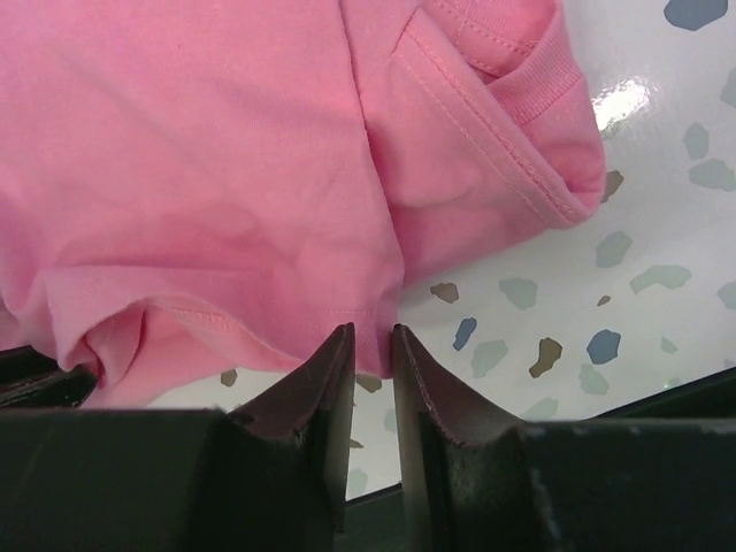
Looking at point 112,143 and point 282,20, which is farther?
point 112,143

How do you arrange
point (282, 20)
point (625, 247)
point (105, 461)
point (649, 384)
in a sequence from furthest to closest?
point (649, 384) > point (625, 247) > point (282, 20) > point (105, 461)

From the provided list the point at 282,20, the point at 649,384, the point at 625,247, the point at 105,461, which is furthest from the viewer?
the point at 649,384

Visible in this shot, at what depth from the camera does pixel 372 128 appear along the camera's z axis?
0.140 meters

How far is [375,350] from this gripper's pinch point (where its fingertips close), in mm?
9

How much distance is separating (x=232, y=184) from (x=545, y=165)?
0.099 meters

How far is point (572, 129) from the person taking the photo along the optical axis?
132mm

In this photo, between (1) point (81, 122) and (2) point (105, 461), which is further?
(1) point (81, 122)

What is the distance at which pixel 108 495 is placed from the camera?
1.20 inches

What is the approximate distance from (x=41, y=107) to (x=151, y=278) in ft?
0.240

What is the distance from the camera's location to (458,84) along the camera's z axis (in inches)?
4.88

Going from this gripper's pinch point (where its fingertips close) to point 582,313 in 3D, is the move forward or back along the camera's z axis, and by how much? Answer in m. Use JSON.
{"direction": "forward", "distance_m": 0.022}

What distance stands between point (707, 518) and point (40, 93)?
20.8cm

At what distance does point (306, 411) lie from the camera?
80 mm

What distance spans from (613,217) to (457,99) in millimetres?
71

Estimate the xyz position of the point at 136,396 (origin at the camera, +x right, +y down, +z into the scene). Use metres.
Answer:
(-0.108, 0.050, 0.200)

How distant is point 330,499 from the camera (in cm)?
7.4

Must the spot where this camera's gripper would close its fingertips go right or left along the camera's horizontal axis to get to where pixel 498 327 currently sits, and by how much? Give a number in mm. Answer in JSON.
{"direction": "right", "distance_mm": 49}

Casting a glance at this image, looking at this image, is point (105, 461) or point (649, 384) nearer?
point (105, 461)

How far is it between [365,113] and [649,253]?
4.30 inches

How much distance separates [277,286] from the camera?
0.167 m

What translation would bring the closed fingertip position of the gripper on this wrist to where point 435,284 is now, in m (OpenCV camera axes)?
(0.024, -0.017, 0.026)

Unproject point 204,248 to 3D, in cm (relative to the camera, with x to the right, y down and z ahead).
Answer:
(-6.6, -1.3, 17.1)

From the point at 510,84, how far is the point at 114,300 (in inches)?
5.82

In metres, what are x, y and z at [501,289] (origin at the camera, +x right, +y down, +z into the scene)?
(0.047, 0.002, 0.172)

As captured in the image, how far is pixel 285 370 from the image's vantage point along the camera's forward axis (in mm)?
172

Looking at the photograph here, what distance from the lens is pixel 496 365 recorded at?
18.7cm
